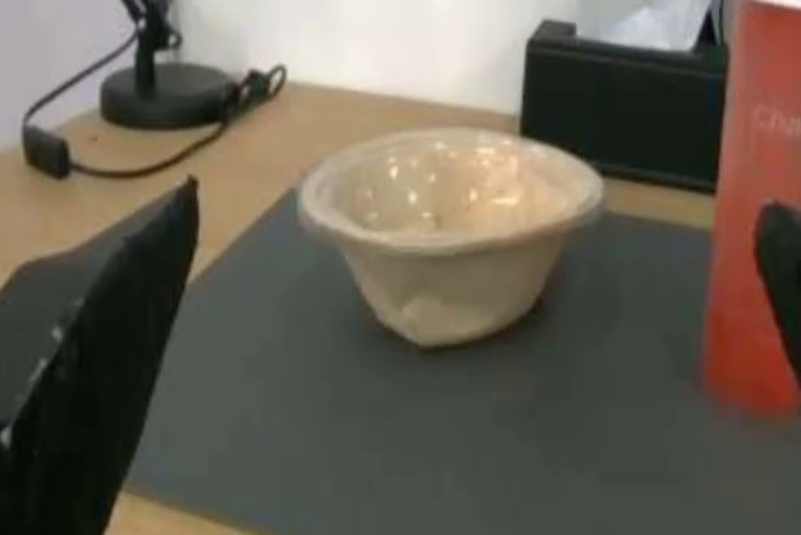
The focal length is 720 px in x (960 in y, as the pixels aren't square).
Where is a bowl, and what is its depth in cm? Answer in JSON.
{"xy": [481, 260], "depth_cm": 39.9}
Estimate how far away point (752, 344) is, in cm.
38.9
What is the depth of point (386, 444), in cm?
36.2
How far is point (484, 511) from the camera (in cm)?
32.9
